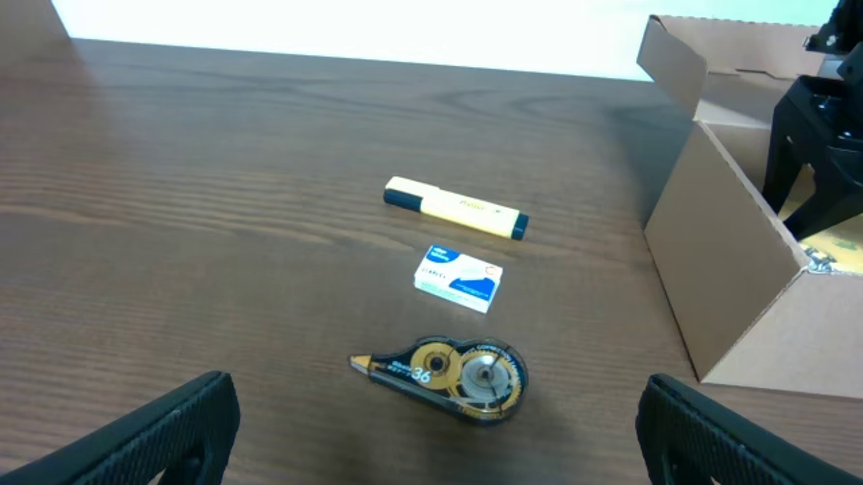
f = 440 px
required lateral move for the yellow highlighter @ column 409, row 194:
Left.
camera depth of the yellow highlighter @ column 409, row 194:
0.350 m.
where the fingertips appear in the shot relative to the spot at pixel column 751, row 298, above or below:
Below.
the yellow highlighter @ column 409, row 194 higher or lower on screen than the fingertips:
Higher.
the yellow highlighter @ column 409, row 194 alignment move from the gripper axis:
0.020 m to the left, 0.047 m down.
